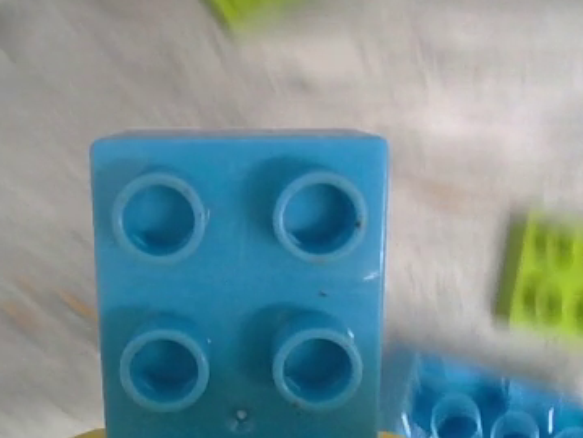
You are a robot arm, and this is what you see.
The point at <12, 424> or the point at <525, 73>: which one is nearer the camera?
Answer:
The point at <12, 424>.
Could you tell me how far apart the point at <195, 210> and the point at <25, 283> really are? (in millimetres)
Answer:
121 mm.
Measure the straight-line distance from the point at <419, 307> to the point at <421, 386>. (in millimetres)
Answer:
28 mm.
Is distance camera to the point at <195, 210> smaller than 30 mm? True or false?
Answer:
False.
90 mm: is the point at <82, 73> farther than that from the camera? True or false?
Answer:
True.
